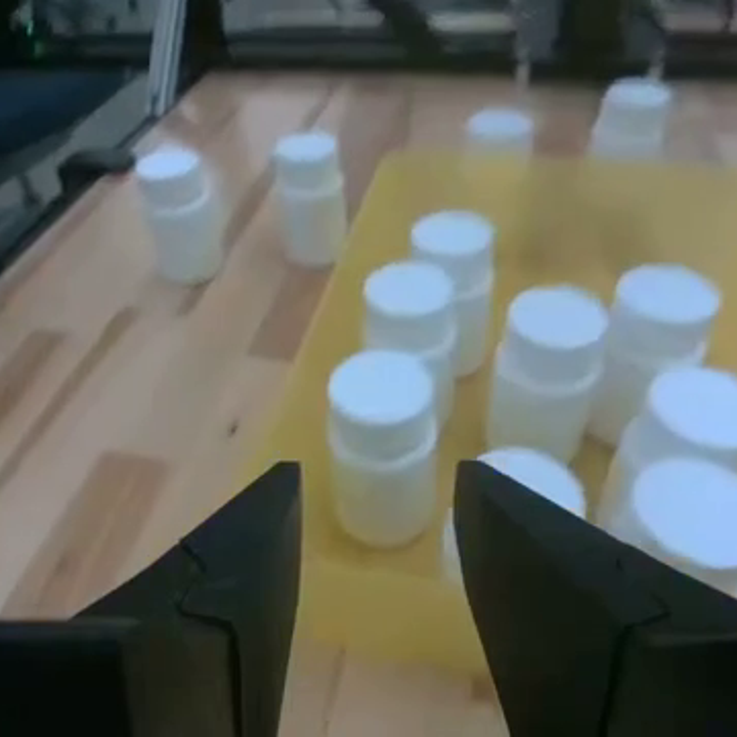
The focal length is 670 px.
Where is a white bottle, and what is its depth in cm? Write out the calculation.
Pixel: (551, 347)
Edges: (496, 358), (596, 380)
Size in pixels = sqrt((596 - 496)**2 + (380 - 358)**2) = 102 px
True size ~ 3.6 cm
Depth = focal length * true size / size in pixels = 670 * 3.6 / 102 = 23.6 cm
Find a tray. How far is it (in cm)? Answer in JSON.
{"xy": [592, 218], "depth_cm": 35.4}
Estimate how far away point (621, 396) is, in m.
0.263
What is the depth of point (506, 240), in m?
0.374
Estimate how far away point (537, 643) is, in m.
0.075
